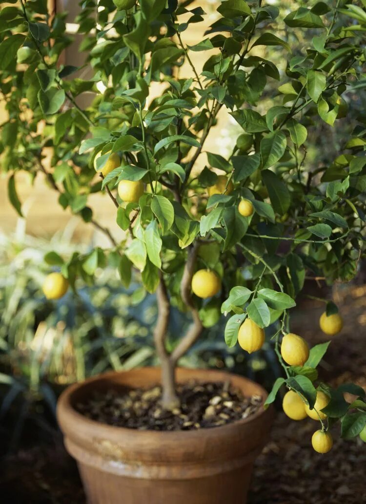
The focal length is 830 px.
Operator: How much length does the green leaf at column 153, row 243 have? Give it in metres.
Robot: Approximately 0.08 m.
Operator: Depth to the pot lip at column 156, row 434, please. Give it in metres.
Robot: The camera is 1.78 m from the pot lip at column 156, row 434.
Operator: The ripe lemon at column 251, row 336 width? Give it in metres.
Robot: I'd say 0.05 m.
